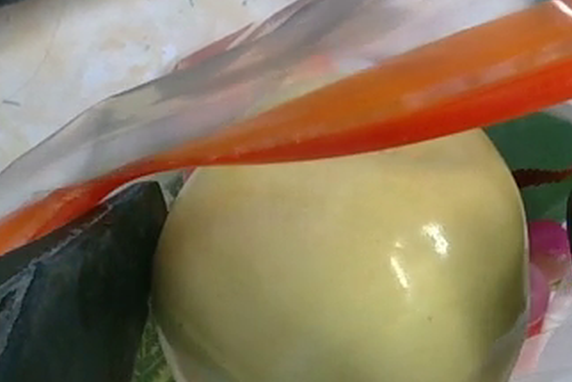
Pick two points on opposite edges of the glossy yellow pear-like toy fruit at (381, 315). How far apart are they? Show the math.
Real size: about 6.8 cm
Opposite edges: (162, 346), (526, 295)
Size in the image = sqrt((526 - 162)^2 + (346 - 295)^2) = 368 px
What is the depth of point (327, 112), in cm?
10.0
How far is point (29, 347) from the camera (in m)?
0.09
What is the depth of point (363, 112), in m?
0.10
